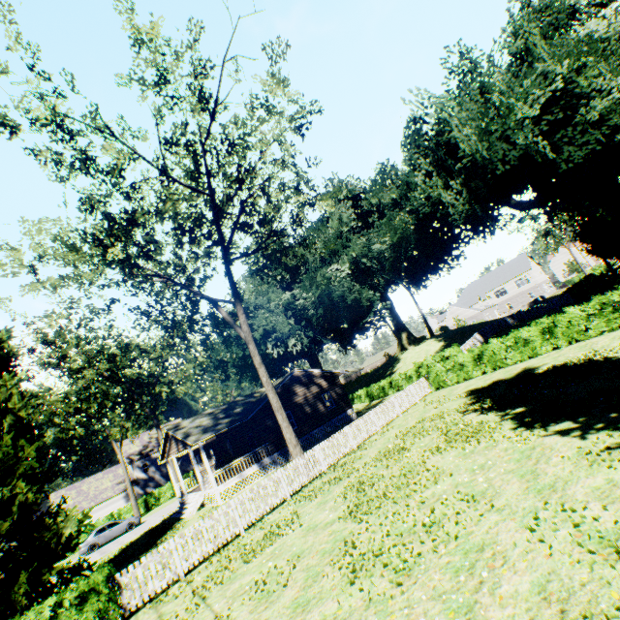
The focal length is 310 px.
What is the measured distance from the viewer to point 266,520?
13109 mm

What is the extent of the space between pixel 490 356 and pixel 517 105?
16228mm

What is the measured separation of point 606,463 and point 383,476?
6.95m

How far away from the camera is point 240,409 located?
26859 mm

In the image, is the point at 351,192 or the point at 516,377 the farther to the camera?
the point at 351,192

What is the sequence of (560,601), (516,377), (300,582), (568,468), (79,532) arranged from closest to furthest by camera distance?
(560,601)
(568,468)
(300,582)
(79,532)
(516,377)

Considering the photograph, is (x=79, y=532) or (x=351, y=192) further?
(x=351, y=192)

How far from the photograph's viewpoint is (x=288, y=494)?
1455 cm

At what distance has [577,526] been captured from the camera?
5.12m

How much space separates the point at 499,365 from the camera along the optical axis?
21.2 metres

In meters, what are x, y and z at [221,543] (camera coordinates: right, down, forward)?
(-3.49, 9.22, 12.22)

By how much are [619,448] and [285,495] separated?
489 inches

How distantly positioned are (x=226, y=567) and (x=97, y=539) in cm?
2687

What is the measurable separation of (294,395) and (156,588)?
59.5 feet

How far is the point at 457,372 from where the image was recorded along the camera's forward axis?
22.5 meters

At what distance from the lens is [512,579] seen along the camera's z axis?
4.74 meters

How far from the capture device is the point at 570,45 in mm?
17875

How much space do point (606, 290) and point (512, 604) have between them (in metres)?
45.5

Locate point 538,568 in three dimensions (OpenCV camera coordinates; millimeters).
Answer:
(3481, 3940, 4730)

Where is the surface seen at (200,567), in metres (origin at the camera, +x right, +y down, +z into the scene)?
(-4.09, 9.57, 11.53)

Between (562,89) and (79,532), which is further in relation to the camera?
(562,89)

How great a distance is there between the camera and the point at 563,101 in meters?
18.4

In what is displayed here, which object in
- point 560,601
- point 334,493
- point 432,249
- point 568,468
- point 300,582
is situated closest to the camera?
point 560,601
